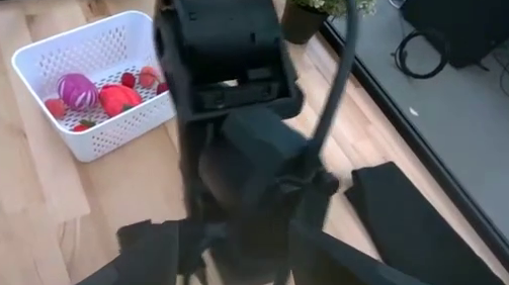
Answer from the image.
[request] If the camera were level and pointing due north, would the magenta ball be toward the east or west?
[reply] West
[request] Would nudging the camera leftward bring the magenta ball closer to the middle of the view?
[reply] Yes
